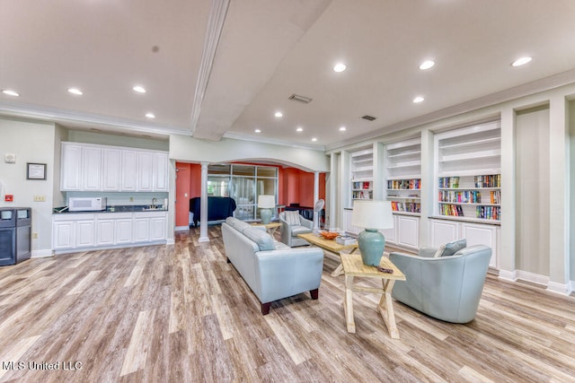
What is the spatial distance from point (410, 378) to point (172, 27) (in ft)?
11.3

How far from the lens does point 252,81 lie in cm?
248

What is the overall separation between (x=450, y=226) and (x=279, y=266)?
3525 millimetres

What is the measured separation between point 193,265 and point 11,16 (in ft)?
11.4

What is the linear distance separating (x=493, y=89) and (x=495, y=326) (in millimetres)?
3171

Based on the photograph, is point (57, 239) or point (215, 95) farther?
point (57, 239)

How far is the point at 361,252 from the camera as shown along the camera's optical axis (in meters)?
2.23

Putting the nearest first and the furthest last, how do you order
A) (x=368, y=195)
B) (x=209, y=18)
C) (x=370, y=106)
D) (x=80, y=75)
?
(x=209, y=18), (x=80, y=75), (x=370, y=106), (x=368, y=195)

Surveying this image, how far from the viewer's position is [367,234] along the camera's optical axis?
2.18 metres

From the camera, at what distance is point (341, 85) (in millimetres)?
3012

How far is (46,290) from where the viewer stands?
2.73m

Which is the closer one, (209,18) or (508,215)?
(209,18)

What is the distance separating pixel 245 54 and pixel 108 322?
2.94 m

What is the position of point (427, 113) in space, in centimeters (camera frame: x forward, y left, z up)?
(409, -269, 151)

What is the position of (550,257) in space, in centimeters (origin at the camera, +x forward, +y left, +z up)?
(288, -356, -90)

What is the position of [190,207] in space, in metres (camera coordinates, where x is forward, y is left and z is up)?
(7.55, 3.44, -0.58)

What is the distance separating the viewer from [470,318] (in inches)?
83.9

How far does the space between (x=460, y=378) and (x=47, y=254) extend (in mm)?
6400

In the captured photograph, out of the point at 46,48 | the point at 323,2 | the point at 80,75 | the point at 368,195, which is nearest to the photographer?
the point at 323,2

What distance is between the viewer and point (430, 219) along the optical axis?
4.26 m

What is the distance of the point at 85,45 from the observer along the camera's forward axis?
7.13 feet

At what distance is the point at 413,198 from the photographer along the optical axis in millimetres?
4785

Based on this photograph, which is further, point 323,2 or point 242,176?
point 242,176
